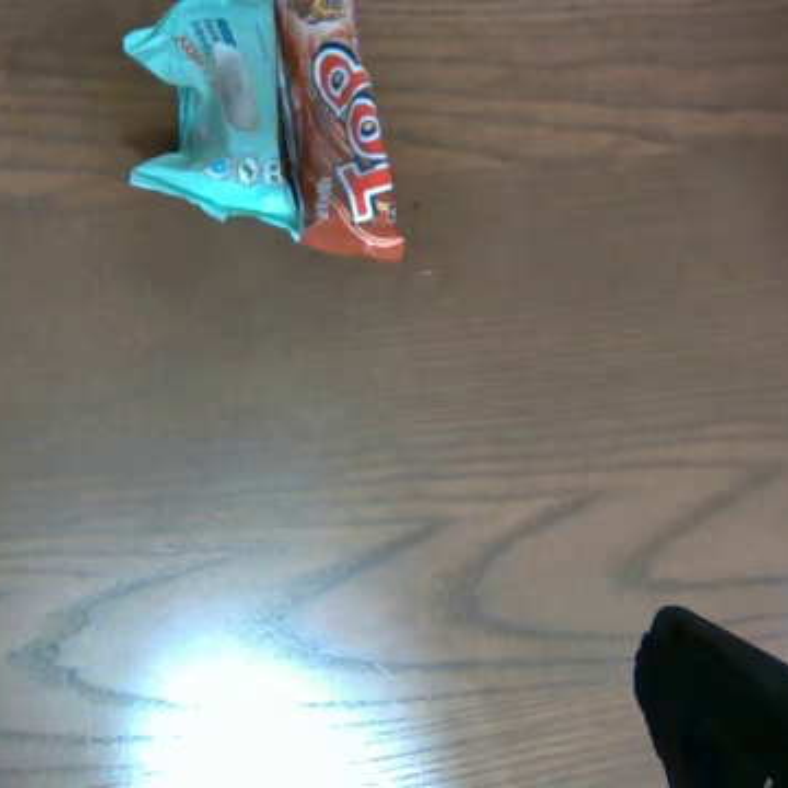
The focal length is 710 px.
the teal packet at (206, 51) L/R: left
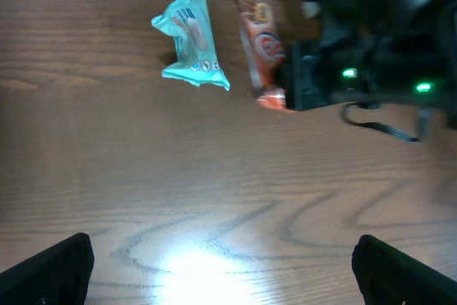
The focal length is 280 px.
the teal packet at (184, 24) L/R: left
